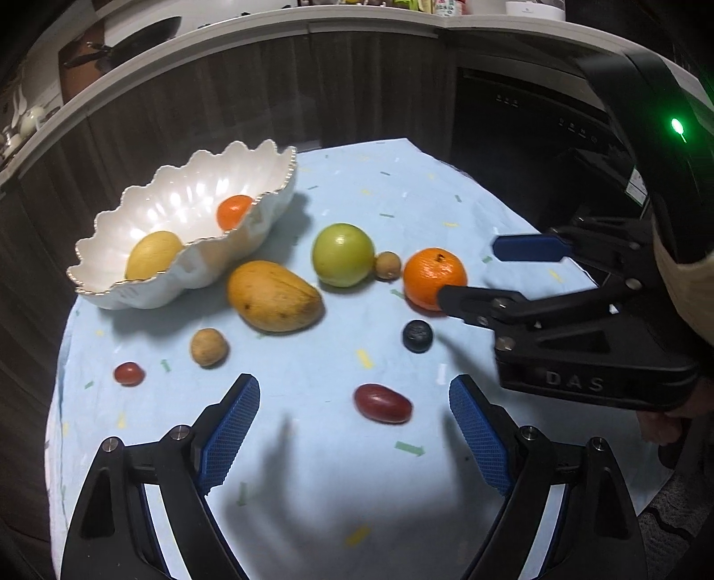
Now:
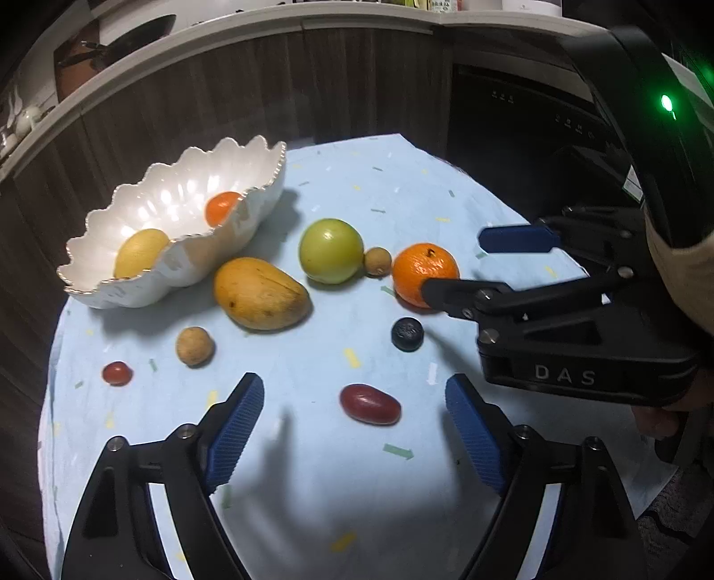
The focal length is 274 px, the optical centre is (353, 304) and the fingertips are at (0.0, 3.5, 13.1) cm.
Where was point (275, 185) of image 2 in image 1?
[286, 189]
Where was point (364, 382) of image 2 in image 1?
[377, 382]
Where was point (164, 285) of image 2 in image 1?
[178, 287]
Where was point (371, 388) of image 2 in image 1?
[383, 388]
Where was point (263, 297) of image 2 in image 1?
[277, 299]
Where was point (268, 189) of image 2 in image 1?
[280, 193]
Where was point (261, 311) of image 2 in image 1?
[276, 313]
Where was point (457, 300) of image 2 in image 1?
[473, 307]
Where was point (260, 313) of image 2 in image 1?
[275, 315]
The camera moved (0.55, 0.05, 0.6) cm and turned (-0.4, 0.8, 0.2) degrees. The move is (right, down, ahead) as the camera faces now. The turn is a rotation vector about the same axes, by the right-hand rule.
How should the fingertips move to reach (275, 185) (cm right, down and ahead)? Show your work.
Match in image 1: (286, 189)
Lens distortion: too large to triangulate
Depth by eye: about 21.6 cm
Right of the camera: about -6.9 cm
Down from the camera: about -10.4 cm
Offset = (right, down, depth) - fingertips = (-6.9, -10.4, 21.6) - (0.0, 3.5, 13.1) = (-6.9, -13.9, 8.5) cm
If I closed now, would that point be between the fingertips? no
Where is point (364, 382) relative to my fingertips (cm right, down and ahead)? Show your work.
Match in image 1: (377, 382)
Lens distortion: small
With the camera's turn undone = (377, 382) rotated by (0.4, -0.8, -0.2) degrees = (373, 380)
Disparity in x = 373 - 364 = 9 px, too small to triangulate
Depth by eye: about 15.5 cm
Right of the camera: about 0.6 cm
Down from the camera: about 4.6 cm
Offset = (right, down, depth) - fingertips = (0.6, 4.6, 15.5) - (0.0, 3.5, 13.1) = (0.6, 1.1, 2.4) cm
If I closed now, would that point be between the fingertips? no
